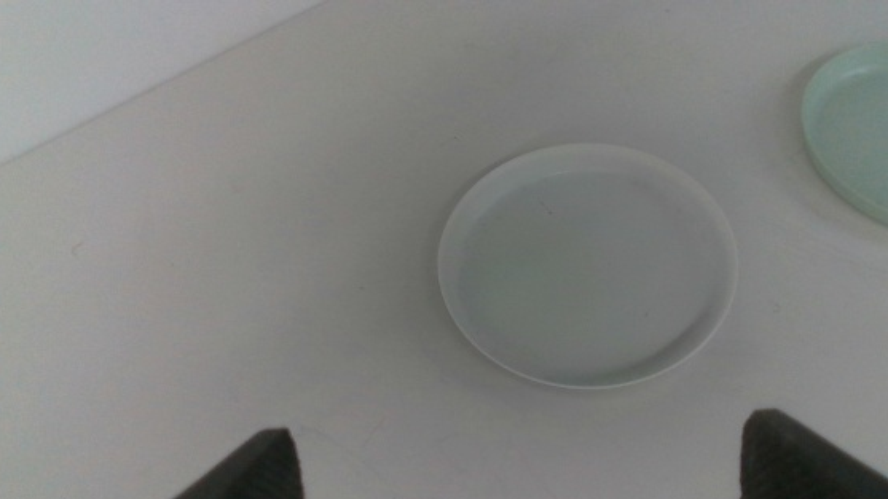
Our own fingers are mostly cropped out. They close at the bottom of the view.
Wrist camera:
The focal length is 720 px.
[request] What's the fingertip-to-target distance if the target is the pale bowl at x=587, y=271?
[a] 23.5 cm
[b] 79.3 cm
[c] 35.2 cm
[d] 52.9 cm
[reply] c
